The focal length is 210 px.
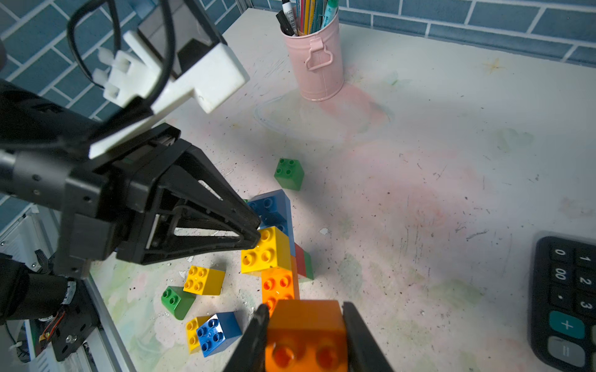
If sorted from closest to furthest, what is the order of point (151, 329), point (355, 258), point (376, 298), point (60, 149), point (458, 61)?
point (60, 149) < point (376, 298) < point (355, 258) < point (151, 329) < point (458, 61)

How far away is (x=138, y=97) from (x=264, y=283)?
0.15 m

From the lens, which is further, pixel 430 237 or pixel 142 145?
pixel 430 237

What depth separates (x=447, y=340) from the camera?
0.23m

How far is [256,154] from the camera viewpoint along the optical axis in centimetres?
40.4

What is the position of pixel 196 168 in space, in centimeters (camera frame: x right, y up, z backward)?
(-7.8, 1.7, -15.8)

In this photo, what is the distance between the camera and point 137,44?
10.5cm

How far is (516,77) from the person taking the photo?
33.3 cm

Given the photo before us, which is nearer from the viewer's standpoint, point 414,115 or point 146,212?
point 146,212

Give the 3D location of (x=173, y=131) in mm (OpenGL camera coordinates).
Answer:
(-97, 43, -160)

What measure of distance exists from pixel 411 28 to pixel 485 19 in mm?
124

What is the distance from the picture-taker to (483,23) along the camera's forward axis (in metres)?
0.37

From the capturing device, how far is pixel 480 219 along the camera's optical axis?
0.27 metres

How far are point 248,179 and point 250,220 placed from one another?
0.21m

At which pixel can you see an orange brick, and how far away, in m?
(306,334), 0.073 m

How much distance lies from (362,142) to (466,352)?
0.924 ft

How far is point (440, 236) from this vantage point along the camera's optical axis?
27.0cm

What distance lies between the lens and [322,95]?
1.330ft
